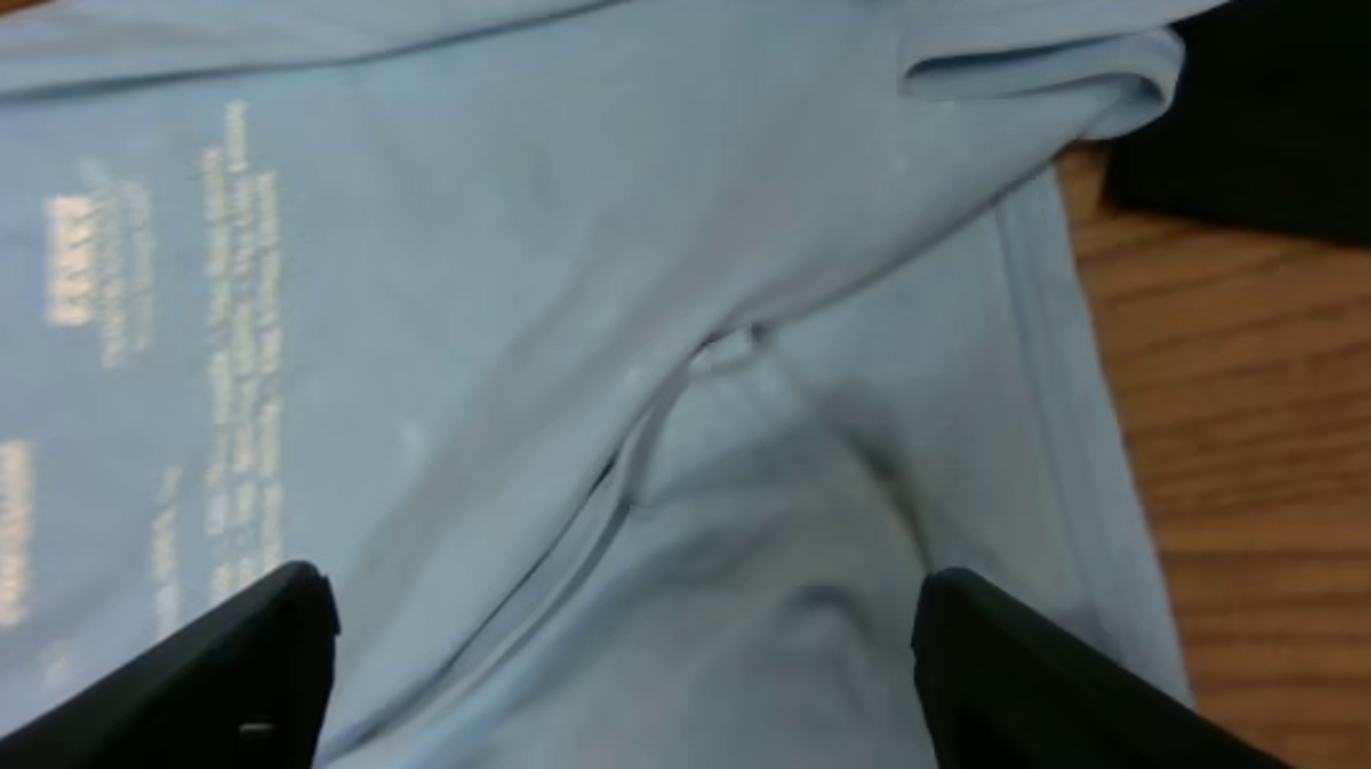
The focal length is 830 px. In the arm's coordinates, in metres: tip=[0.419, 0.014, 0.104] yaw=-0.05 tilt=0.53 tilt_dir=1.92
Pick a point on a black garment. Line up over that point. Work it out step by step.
Black garment: pixel (1293, 148)
Going straight down, the gripper lands at: (723, 476)
Error right in the image ≈ 0.121 m
Error up in the image ≈ 0.074 m
Image right, in the arm's axes = (cos(yaw), sin(yaw)) = (cos(-0.05), sin(-0.05)) = (0.999, -0.050)
Image up, in the arm's axes = (-sin(yaw), cos(yaw)) = (0.050, 0.999)
Move = error right × image right + error up × image up = 0.121 × (0.999, -0.050) + 0.074 × (0.050, 0.999) = (0.125, 0.068) m
Goal = tip + move = (0.419, 0.014) + (0.125, 0.068) = (0.544, 0.082) m
Length of the move = √(0.125² + 0.068²) = 0.142 m
Lined up before the move (within 0.02 m)? 0.142 ≥ 0.02, so no
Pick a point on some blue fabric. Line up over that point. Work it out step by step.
Blue fabric: pixel (458, 249)
Going straight down, the gripper lands at: (723, 476)
Error right in the image ≈ -0.073 m
Error up in the image ≈ 0.057 m
Image right, in the arm's axes = (cos(yaw), sin(yaw)) = (cos(-0.05), sin(-0.05)) = (0.999, -0.050)
Image up, in the arm's axes = (-sin(yaw), cos(yaw)) = (0.050, 0.999)
Move = error right × image right + error up × image up = -0.073 × (0.999, -0.050) + 0.057 × (0.050, 0.999) = (-0.070, 0.061) m
Goal = tip + move = (0.419, 0.014) + (-0.070, 0.061) = (0.349, 0.075) m
Length of the move = √((-0.070)² + 0.061²) = 0.093 m
Lined up before the move (within 0.02 m)? 0.093 ≥ 0.02, so no
